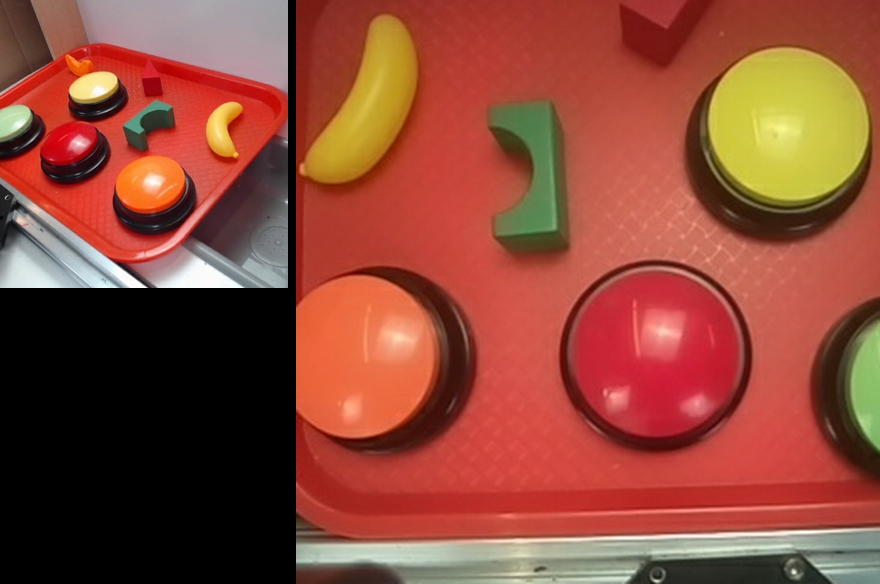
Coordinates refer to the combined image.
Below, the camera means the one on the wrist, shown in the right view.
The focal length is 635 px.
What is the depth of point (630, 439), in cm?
29.9
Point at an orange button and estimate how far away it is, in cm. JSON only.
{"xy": [364, 355], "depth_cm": 27.4}
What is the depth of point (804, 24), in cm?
31.9
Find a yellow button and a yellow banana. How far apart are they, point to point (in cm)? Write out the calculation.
Yellow button: pixel (789, 127), depth: about 28.0 cm
Yellow banana: pixel (364, 96), depth: about 29.7 cm
Gap in the image plane: about 20.3 cm
Depth gap = 29.7 - 28.0 = 1.7 cm
Straight-line distance = sqrt(gap in the image plane^2 + depth gap^2) = sqrt(20.3^2 + 1.7^2) = 20.4 cm
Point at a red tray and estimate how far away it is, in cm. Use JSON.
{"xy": [666, 493], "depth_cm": 30.7}
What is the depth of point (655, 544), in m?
0.30
